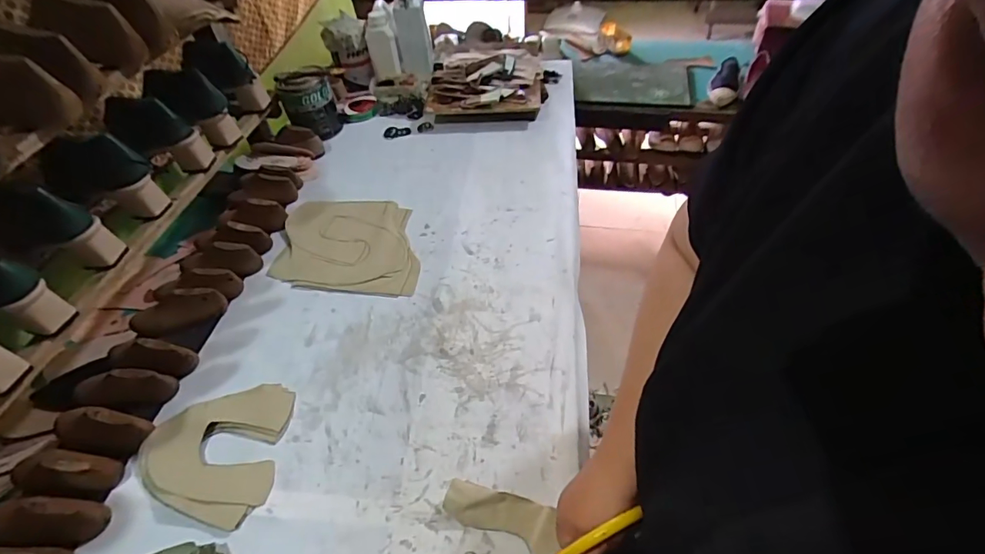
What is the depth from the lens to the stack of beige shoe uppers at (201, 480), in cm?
58.6
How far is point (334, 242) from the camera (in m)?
0.823
